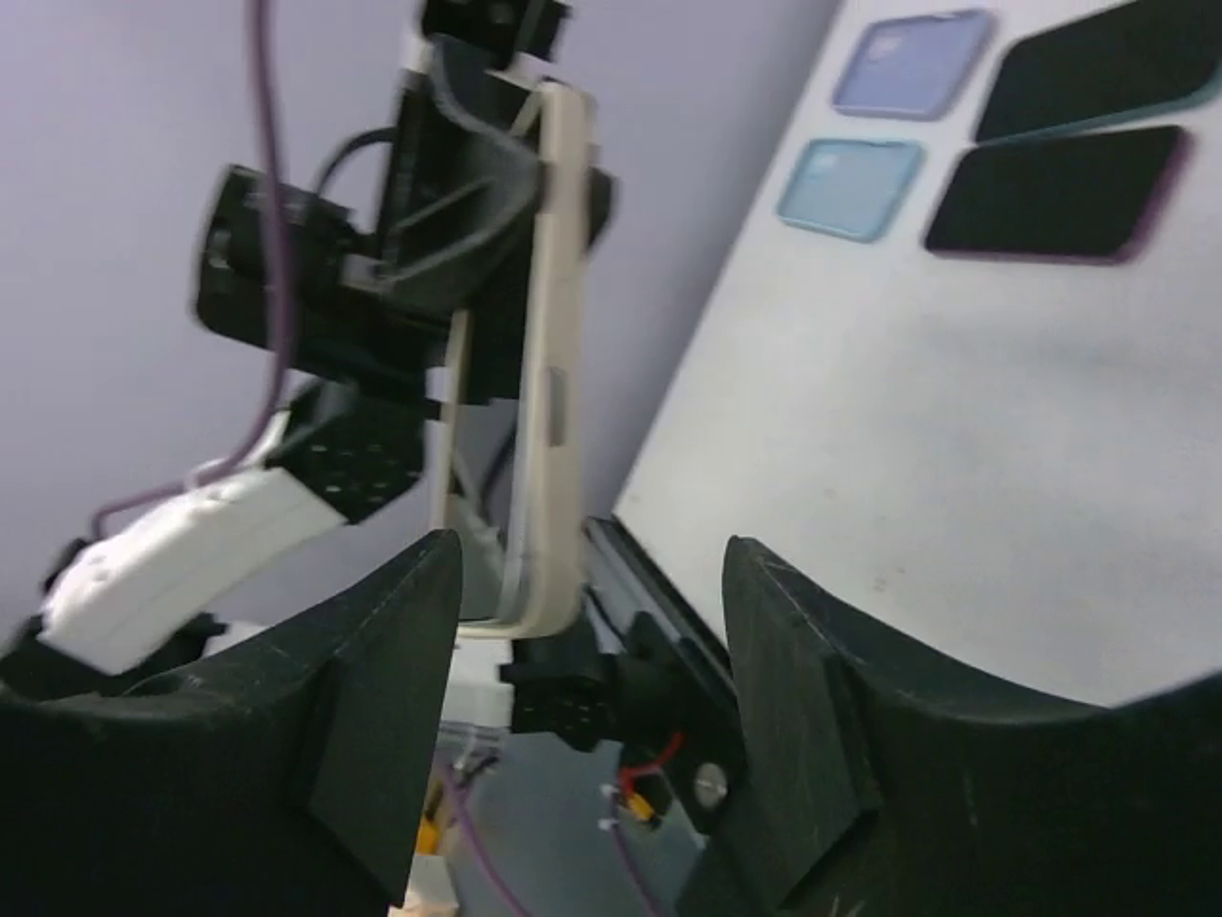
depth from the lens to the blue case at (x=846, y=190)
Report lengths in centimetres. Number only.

59.5

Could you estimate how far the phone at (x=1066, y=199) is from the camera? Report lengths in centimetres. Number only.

39.9

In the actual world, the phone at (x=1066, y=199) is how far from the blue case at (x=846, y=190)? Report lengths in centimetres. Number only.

21.6

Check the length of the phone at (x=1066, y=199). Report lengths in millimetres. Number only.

136

